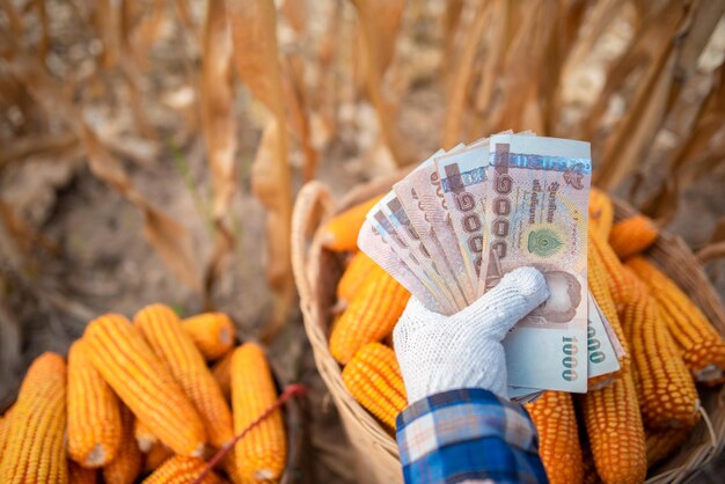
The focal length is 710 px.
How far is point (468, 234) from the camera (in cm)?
51.8
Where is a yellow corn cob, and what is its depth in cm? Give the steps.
Pixel: (657, 364)
Endpoints: (627, 268), (678, 426)
Apparent span = sqrt((678 - 627)^2 + (426 - 268)^2) = 166 px
Real span: about 13.6 cm
Distance = focal length * real span / apparent span = 710 * 13.6 / 166 = 58.2 cm
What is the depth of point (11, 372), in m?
0.817
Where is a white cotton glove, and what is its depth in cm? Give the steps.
Pixel: (464, 338)
Endpoints: (403, 379), (546, 284)
Apparent span = sqrt((546 - 403)^2 + (379 - 284)^2) = 172 px
Real span: about 11.4 cm
Distance = focal length * real span / apparent span = 710 * 11.4 / 172 = 47.1 cm
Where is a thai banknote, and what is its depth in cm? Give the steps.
Pixel: (547, 246)
Endpoints: (533, 137), (554, 389)
Apparent span = sqrt((554 - 533)^2 + (389 - 137)^2) = 253 px
Real span: about 17.9 cm
Distance = focal length * real span / apparent span = 710 * 17.9 / 253 = 50.2 cm
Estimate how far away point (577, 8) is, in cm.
80.9
